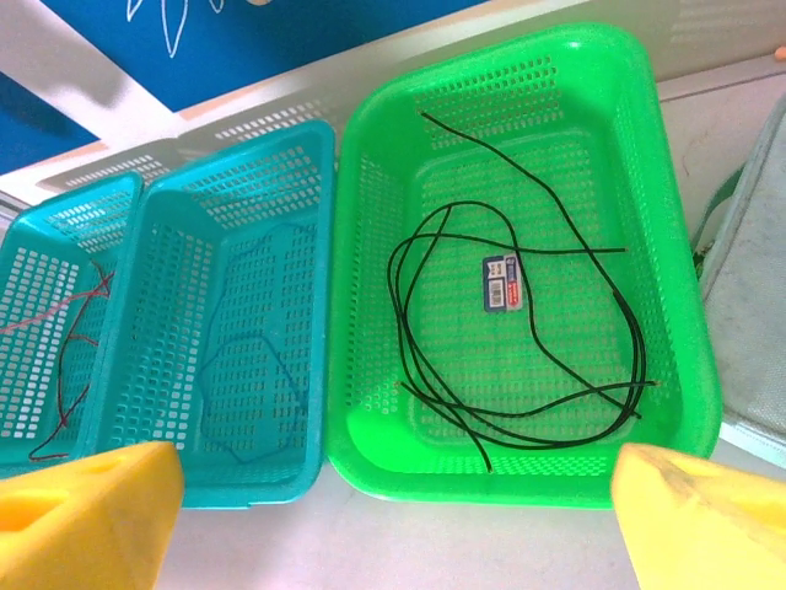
I'd like to know the width of the green basket at (491, 55). In centimeters, please. Answer in a sentence.

The true width of the green basket at (491, 55) is 26.3 cm.

What's the z-distance of the small label at (500, 280) from the camera? In centimeters, please. Answer in a sentence.

The small label at (500, 280) has a depth from the camera of 44.4 cm.

How far away from the viewer does the green basket at (491, 55) sit? In centimeters, please. Answer in a sentence.

The green basket at (491, 55) has a depth from the camera of 42.3 cm.

